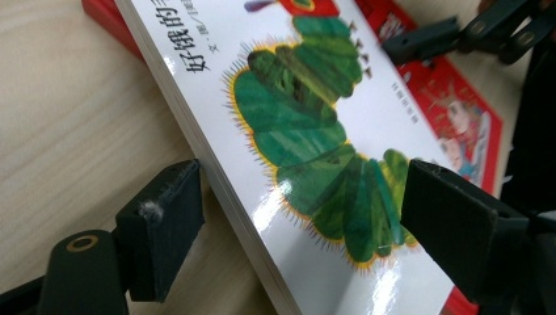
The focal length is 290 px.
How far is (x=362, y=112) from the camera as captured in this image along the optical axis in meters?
0.141

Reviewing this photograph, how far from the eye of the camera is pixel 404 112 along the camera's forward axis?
0.164m

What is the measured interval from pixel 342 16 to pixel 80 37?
132mm

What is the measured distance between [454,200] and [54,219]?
0.405 feet

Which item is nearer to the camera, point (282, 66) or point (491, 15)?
point (282, 66)

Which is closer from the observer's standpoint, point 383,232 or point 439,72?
point 383,232

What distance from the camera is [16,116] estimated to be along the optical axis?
0.097m

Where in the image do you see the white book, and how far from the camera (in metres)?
(295,131), 0.103 metres

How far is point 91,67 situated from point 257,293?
114mm

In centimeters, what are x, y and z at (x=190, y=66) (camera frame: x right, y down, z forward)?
(-2.8, -2.9, 9.1)

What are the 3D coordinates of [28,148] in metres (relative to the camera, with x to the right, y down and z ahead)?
(-0.085, -0.003, 0.096)

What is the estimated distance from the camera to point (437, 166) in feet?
0.297

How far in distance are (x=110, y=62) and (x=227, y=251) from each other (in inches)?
3.60

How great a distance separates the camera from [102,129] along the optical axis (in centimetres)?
10.8

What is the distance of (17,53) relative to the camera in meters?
0.102

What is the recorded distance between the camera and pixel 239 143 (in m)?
0.091

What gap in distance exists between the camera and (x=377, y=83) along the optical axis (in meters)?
0.160
